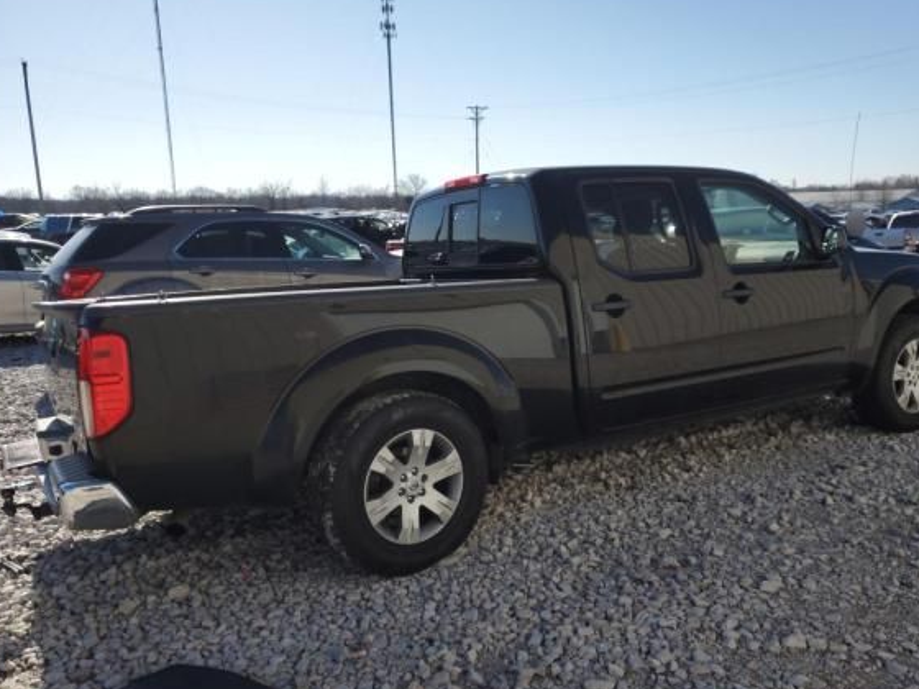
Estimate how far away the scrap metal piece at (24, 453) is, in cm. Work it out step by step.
Edge pixels: (1, 455), (42, 456)
True size ≈ 18.5 cm
Apparent size = √((42 - 1)² + (456 - 455)²) = 41 px
Focal length ≈ 780 px
Distance from the camera = focal length · true size / apparent size = 780 · 18.5 / 41 = 352.0 cm
